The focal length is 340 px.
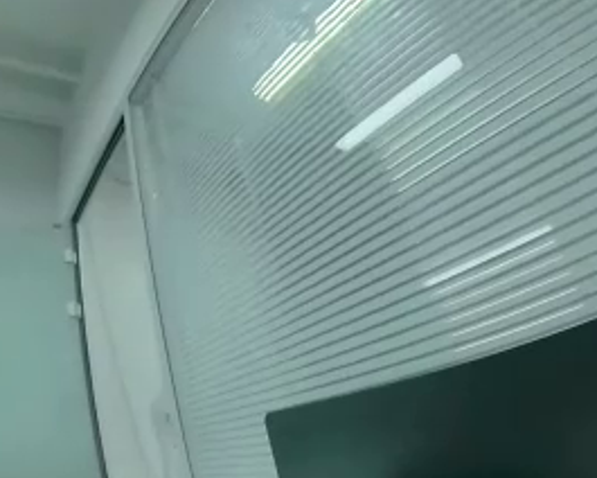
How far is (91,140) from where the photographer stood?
1.406m

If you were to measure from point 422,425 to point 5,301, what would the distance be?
5.591 ft

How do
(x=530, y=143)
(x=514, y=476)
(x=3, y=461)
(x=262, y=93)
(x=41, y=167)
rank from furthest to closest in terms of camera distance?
(x=41, y=167) > (x=3, y=461) > (x=262, y=93) > (x=530, y=143) > (x=514, y=476)

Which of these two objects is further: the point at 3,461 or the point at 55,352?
the point at 55,352

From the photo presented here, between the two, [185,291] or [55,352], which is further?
[55,352]

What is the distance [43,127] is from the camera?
181.7 cm

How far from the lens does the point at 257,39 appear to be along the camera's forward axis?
0.787m

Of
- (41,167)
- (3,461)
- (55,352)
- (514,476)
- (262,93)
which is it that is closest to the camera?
(514,476)

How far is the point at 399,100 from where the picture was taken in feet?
1.746

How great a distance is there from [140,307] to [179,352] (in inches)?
16.29

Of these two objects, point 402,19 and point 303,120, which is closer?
point 402,19

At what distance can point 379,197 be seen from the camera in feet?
1.741

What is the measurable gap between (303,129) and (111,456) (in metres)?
1.454

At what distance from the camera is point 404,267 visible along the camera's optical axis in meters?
0.490

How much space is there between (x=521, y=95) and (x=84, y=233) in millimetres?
1762

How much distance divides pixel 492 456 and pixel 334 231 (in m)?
0.393

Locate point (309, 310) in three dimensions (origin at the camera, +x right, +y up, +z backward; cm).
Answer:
(2.1, -11.9, -57.3)

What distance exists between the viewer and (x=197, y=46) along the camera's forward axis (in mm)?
981

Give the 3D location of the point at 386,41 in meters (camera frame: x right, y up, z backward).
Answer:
(0.151, 0.331, -0.561)

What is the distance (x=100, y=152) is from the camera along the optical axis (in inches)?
52.09

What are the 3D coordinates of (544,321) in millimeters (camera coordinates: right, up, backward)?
(292, -82, -362)

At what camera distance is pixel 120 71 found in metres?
1.296

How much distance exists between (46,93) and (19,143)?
0.408 meters
